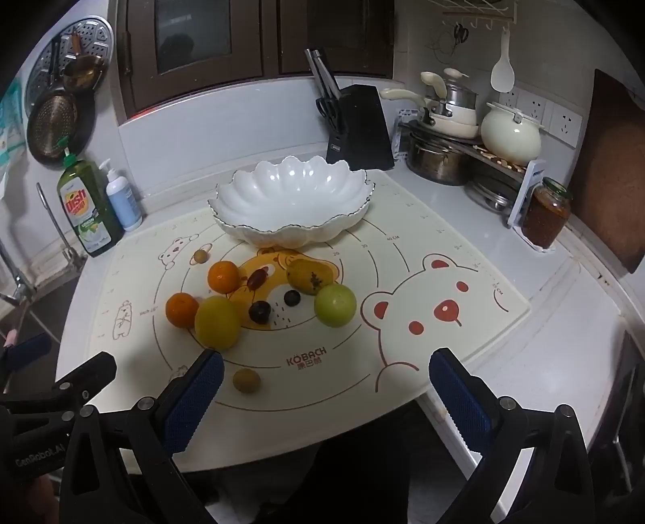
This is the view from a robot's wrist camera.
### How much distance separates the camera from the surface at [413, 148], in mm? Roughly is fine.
584 millimetres

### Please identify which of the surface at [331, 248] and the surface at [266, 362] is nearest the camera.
the surface at [266, 362]

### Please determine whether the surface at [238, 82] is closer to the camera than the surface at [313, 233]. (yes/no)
no

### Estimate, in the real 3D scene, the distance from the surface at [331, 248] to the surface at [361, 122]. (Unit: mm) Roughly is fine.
332 millimetres

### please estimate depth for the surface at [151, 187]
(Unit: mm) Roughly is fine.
481 millimetres

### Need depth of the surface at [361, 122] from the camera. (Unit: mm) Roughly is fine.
488 millimetres

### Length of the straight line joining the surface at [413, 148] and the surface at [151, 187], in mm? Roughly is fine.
696 millimetres

